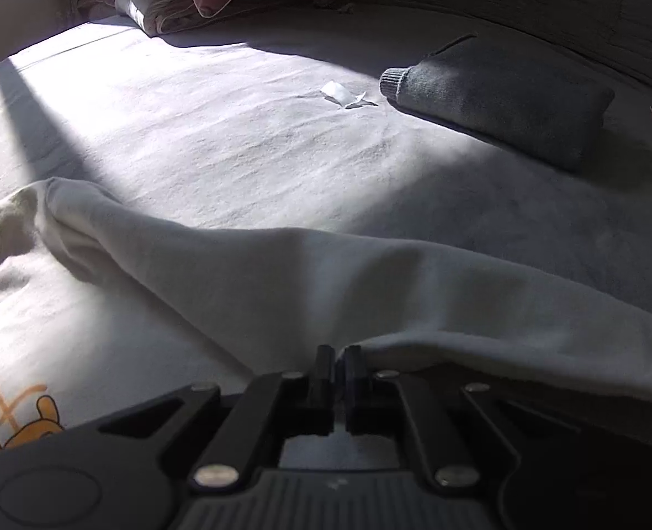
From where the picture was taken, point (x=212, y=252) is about 18.3 cm away.
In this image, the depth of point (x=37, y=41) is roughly 151.3 cm.
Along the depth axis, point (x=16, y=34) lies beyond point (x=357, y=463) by 129.4 cm.
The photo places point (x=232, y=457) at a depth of 6.6 cm.
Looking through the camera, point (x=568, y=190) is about 27.4 cm away.
